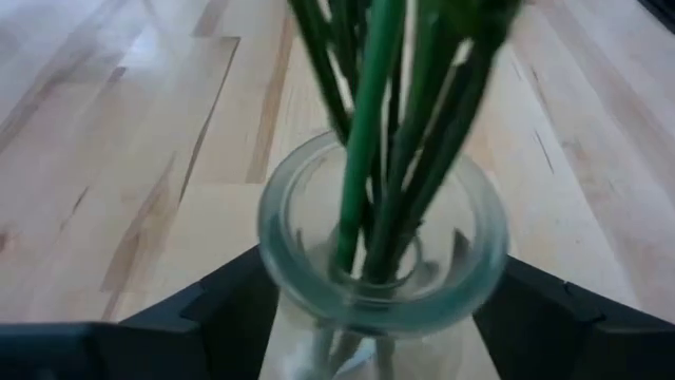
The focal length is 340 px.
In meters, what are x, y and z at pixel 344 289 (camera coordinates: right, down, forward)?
(0.001, 0.024, 0.086)

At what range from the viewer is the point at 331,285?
0.085 meters

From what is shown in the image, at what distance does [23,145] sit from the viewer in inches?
8.60

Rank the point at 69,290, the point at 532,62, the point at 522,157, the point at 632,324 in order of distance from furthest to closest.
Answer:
the point at 532,62, the point at 522,157, the point at 69,290, the point at 632,324

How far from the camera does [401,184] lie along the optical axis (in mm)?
72

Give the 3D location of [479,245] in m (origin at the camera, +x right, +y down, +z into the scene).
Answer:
(0.043, 0.016, 0.105)

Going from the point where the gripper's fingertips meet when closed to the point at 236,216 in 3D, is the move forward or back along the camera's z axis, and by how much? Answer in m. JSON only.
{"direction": "forward", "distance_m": 0.078}

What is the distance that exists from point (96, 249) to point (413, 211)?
0.170m

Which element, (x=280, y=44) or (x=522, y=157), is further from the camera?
(x=280, y=44)

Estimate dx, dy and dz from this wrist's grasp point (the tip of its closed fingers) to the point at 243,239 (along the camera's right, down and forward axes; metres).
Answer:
(-0.060, 0.005, 0.067)

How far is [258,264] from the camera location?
84 millimetres

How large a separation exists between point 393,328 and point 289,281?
28 millimetres

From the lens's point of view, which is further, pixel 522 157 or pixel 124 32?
pixel 124 32

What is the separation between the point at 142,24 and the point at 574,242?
14.95 inches

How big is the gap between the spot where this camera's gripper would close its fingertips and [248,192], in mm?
108

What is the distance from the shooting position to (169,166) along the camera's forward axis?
0.681 ft

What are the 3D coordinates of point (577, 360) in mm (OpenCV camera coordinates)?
(42, 30, 60)

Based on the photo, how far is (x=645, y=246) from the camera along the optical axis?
0.562 feet

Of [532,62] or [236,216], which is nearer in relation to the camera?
[236,216]

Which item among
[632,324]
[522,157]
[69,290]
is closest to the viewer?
[632,324]

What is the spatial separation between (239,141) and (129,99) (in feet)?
0.327

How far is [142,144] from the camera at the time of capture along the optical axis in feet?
0.718

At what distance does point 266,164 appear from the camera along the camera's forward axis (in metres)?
0.207

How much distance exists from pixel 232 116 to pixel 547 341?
21.8 cm

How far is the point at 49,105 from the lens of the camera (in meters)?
0.243

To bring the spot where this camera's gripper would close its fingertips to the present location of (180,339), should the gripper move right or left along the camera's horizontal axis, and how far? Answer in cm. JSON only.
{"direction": "left", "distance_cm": 3.4}

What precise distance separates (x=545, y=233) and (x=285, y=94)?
18.7 cm
